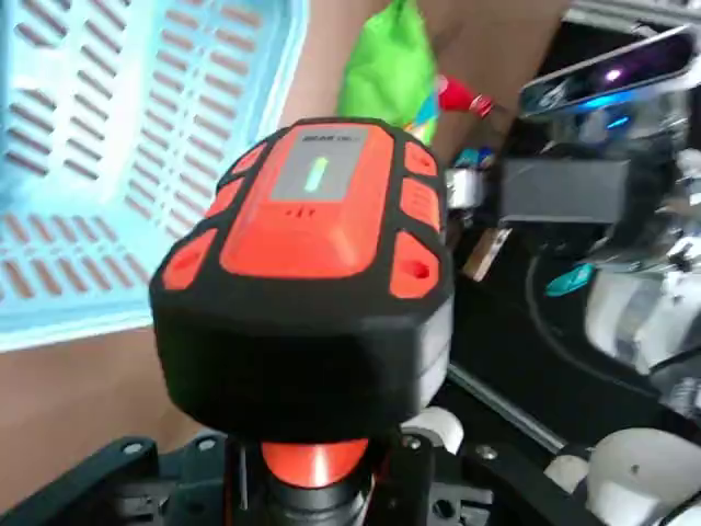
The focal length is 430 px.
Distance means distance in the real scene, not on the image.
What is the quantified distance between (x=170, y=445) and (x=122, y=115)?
0.608 meters

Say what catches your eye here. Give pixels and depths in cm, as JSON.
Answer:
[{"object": "barcode scanner", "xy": [312, 219], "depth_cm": 8.6}]

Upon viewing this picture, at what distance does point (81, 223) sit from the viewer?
423 mm

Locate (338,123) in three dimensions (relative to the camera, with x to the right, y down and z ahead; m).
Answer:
(-0.004, -0.043, 0.126)

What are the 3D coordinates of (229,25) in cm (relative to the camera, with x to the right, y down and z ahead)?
(-10.4, -20.7, 35.8)

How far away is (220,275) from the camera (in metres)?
0.078

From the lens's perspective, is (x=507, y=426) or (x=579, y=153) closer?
(x=579, y=153)

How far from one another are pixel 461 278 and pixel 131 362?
3.547ft

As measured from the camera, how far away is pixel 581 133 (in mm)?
259

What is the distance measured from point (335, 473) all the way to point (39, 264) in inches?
14.20

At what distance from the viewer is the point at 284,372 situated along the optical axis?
71mm

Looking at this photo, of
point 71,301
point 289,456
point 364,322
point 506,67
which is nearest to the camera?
point 364,322

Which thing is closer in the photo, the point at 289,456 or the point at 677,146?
the point at 289,456

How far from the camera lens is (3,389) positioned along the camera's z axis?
0.493 m

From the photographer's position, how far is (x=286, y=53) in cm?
33.7

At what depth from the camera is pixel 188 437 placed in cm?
81.4

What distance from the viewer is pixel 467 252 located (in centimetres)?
138.7

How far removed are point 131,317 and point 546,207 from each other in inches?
12.88
